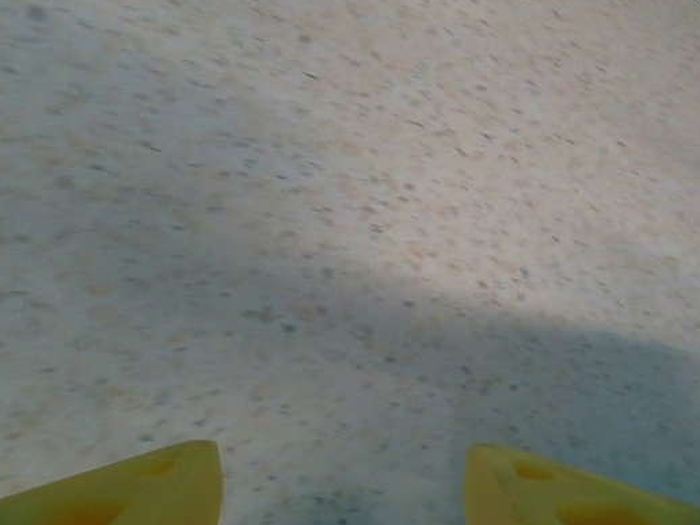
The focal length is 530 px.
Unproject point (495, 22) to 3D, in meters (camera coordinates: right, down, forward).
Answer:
(0.075, -0.124, 0.276)

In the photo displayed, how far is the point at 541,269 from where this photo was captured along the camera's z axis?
9.71 inches

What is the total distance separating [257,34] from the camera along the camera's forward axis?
8.02 inches

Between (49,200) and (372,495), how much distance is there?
0.463 feet

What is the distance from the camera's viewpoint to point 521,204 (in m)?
0.251

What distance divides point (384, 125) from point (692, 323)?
209 millimetres

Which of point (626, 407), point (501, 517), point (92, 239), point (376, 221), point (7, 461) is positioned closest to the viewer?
point (501, 517)

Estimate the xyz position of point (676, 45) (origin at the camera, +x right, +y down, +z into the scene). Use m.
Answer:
(0.220, -0.146, 0.362)

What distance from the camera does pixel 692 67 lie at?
0.365 m

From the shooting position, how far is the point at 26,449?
0.136 metres

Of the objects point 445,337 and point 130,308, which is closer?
point 130,308

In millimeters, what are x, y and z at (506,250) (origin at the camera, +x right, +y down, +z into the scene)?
(70, -5, 239)

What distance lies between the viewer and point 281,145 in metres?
0.197

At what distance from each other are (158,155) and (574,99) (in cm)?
22.6

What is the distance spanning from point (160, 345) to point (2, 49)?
10.3 cm

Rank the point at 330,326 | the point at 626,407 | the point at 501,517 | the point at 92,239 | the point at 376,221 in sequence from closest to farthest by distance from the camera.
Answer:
the point at 501,517 < the point at 92,239 < the point at 330,326 < the point at 376,221 < the point at 626,407

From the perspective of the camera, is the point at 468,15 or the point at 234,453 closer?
the point at 234,453

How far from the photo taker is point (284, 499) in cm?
16.5

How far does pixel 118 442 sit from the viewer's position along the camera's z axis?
14.7 centimetres

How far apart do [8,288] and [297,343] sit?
88mm

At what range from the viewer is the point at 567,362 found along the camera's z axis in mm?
240

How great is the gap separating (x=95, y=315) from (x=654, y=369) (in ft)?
0.850

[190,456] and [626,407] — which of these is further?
[626,407]
